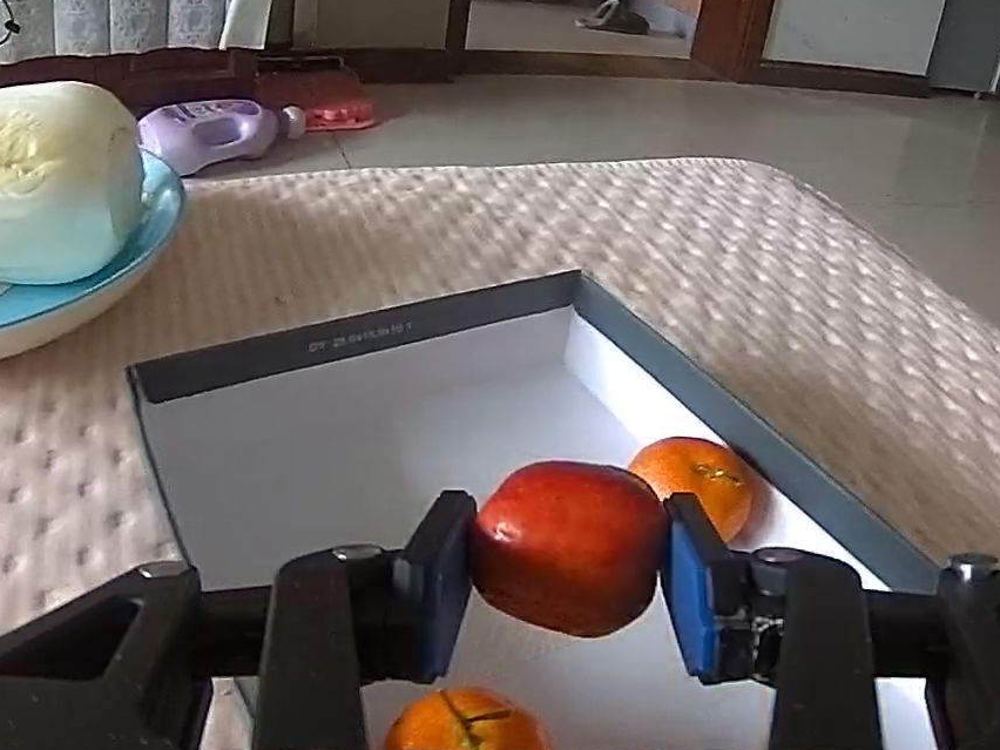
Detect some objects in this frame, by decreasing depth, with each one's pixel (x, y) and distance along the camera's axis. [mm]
1. purple plastic bottle: [189, 137], 1482 mm
2. orange fruit: [725, 487], 260 mm

